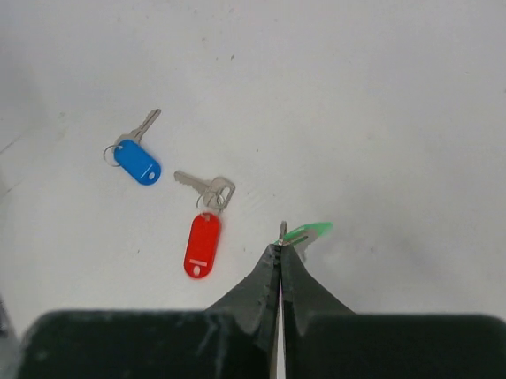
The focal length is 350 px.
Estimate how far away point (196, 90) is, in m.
0.29
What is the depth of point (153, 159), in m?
0.28
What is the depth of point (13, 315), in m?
0.27
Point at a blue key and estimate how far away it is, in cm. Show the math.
Location: (133, 158)
Endpoints: (128, 172), (146, 152)
Apparent size = sqrt((146 - 128)^2 + (172 - 152)^2) = 27 px
Real size: about 2.1 cm
Distance from the camera = focal length * real size / apparent size = 350 * 2.1 / 27 = 27.2 cm
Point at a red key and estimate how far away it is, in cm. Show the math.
Location: (205, 229)
Endpoints: (195, 277), (209, 213)
Apparent size = sqrt((209 - 195)^2 + (277 - 213)^2) = 66 px
Real size: about 4.7 cm
Distance from the camera = focal length * real size / apparent size = 350 * 4.7 / 66 = 24.9 cm
